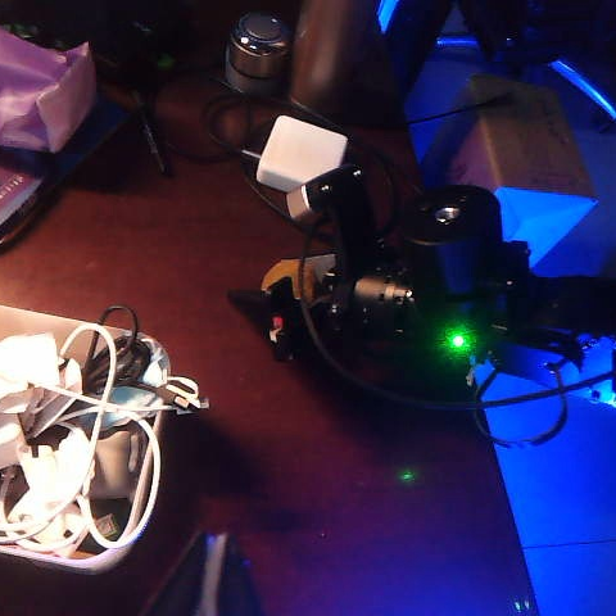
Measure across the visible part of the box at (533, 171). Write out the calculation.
Actual span: about 18.1 cm
Edges: (458, 114), (587, 212)
Span in the image = sqrt((587 - 458)^2 + (212 - 114)^2) = 162 px
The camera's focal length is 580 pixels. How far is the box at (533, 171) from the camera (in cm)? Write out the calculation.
Depth = focal length * actual span / span in the image = 580 * 18.1 / 162 = 64.8 cm
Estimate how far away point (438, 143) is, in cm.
74.5
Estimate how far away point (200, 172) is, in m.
0.598
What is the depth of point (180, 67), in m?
0.666
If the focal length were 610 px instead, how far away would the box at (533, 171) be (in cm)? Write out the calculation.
Depth = focal length * actual span / span in the image = 610 * 18.1 / 162 = 68.2 cm
